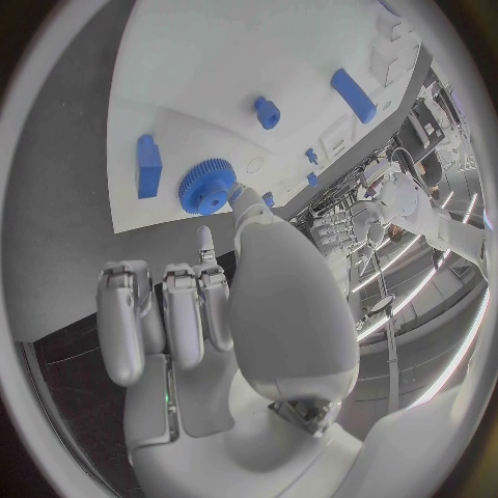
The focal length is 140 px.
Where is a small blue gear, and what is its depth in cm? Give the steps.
Position in the image: (204, 189)
Endpoints: (184, 209), (229, 165)
Size in pixels = sqrt((229 - 184)^2 + (209 - 165)^2) = 63 px
Actual size: about 5.5 cm
Depth = focal length * actual size / size in pixels = 140 * 5.5 / 63 = 12.2 cm
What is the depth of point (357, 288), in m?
3.496
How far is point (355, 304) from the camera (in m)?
3.101
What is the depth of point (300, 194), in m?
0.388
